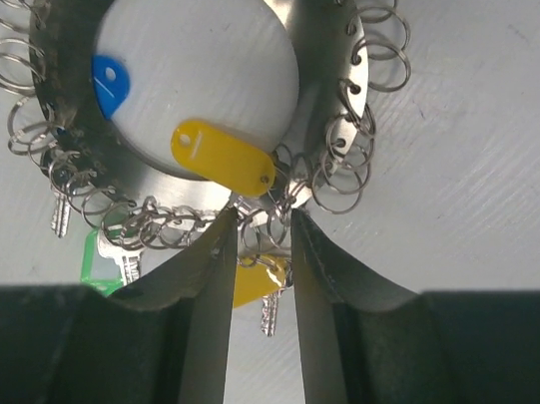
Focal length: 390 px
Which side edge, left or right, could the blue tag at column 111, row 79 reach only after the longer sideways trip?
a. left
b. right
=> b
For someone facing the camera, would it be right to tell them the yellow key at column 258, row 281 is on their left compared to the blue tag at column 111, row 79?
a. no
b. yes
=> b
